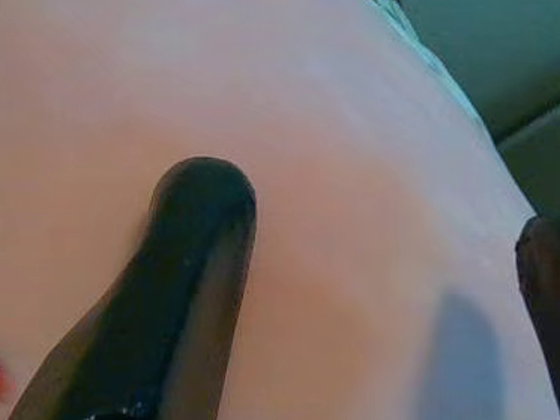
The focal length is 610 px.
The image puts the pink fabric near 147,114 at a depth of 13.0 cm.
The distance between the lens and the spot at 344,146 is 16.1 cm.
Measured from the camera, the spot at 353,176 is 15.7 cm away.
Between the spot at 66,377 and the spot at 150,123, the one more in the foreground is the spot at 66,377.
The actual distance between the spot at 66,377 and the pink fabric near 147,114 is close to 7.5 cm.
